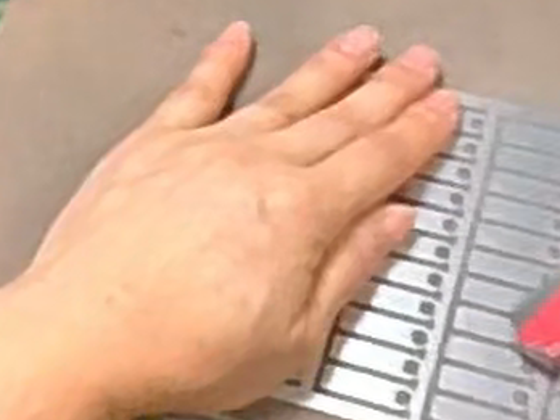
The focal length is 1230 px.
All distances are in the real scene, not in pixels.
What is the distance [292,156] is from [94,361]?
0.087m

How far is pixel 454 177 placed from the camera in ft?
1.307

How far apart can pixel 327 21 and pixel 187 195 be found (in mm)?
112

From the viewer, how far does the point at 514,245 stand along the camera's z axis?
387mm

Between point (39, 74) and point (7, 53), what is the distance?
15 millimetres

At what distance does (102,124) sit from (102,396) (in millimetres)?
121

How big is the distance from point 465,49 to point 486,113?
0.027 metres

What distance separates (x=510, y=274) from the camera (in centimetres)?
38.2

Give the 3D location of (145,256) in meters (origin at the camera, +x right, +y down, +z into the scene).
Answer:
(-0.037, 0.013, 0.338)

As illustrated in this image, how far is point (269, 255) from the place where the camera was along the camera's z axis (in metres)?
0.339

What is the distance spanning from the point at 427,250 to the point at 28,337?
5.10 inches

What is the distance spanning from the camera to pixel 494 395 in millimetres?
363

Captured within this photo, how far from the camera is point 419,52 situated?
0.413 meters

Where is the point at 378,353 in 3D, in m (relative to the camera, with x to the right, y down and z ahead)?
(0.029, 0.042, 0.367)

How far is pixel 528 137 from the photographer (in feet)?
1.339

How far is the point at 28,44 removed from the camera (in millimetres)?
424

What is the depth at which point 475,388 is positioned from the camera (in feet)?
1.195

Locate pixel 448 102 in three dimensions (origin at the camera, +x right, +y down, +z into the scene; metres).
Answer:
(0.055, -0.035, 0.407)
